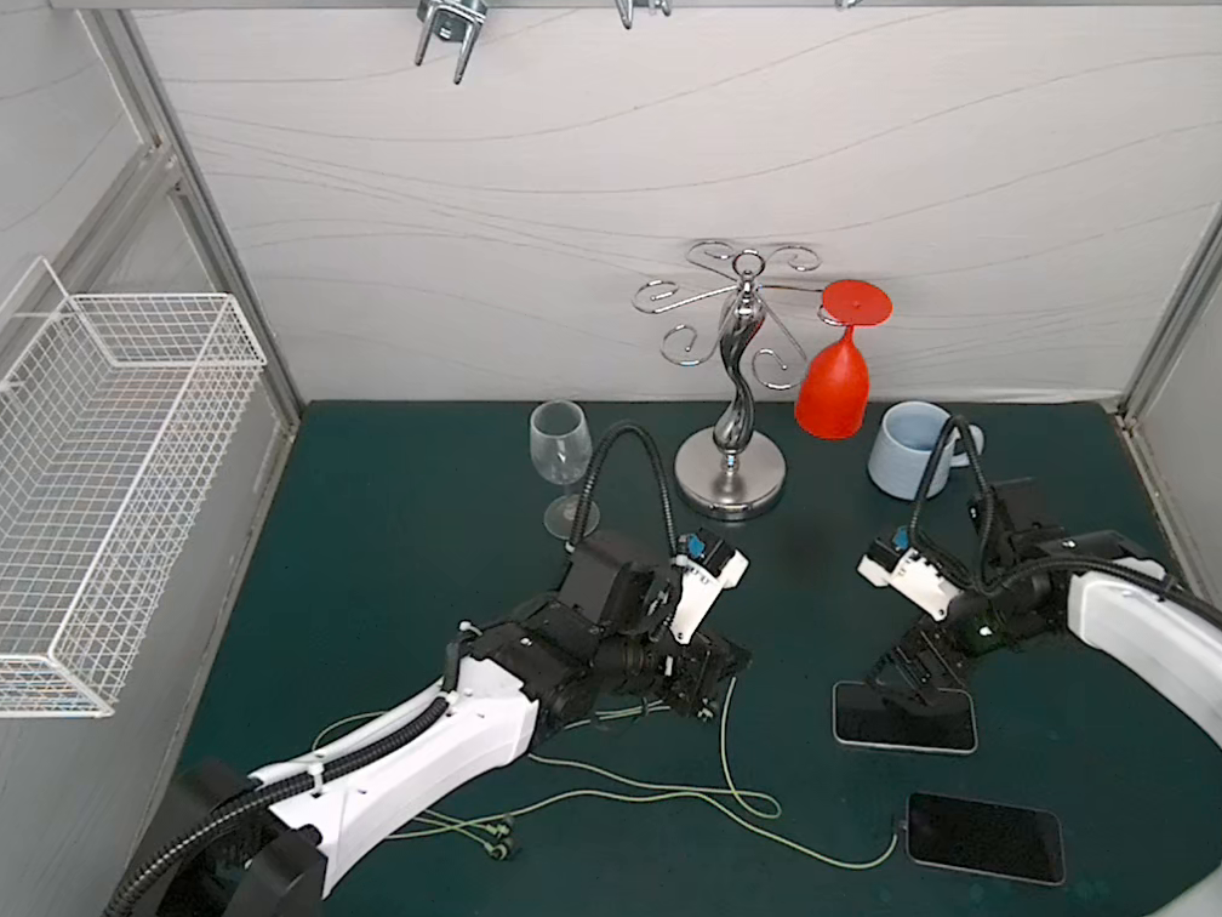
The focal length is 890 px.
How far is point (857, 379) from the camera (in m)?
1.007
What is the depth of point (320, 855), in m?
0.431
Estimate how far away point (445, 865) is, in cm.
85.7
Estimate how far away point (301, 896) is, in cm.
41.8
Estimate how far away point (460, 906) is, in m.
0.846
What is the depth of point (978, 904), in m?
0.829
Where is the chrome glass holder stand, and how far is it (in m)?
(736, 470), 1.152 m
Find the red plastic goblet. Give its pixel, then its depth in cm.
(832, 402), 99.8 cm
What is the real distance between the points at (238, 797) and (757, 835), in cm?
55.5
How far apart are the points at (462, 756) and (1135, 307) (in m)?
1.025
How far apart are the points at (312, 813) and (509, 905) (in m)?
0.451
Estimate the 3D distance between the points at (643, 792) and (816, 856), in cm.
18.0
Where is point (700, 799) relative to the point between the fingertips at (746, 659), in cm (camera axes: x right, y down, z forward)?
-4.1, 15.4, 6.9
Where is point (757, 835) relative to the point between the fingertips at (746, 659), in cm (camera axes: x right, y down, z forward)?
1.4, 18.3, 5.3
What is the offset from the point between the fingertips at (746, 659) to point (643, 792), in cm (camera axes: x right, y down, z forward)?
-9.9, 14.8, 7.2
